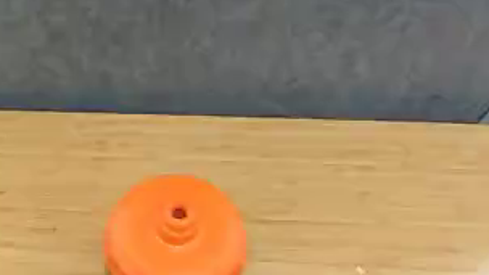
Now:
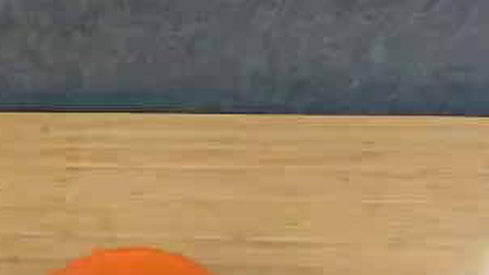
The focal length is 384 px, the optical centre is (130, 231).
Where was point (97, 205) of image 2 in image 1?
[124, 188]
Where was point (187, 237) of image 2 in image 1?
hidden
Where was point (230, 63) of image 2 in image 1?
[239, 73]
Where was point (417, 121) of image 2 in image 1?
[399, 126]
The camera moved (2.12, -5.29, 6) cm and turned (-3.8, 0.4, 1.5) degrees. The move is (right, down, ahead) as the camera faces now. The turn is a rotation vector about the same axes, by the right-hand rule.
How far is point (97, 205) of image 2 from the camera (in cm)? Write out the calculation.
Match in image 1: (124, 188)
Lens distortion: small
Corrected for the turn = (124, 188) rotated by (3.8, -0.4, -1.5) degrees = (120, 162)
Parallax in y = 162 - 205 = -43 px
Pixels from centre = 162 - 231 = -69 px
Depth = (focal length × move down - pixels from centre × move ahead) / parallax = (384 × (-5.29) - (-69) × 6) / (-43) = (-2031.36 - (-414)) / (-43) = -1617.36 / (-43) = 37.6 cm
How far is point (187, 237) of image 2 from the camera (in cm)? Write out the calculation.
Match in image 1: hidden, so can't triangulate
Estimated depth ≈ 35.7 cm
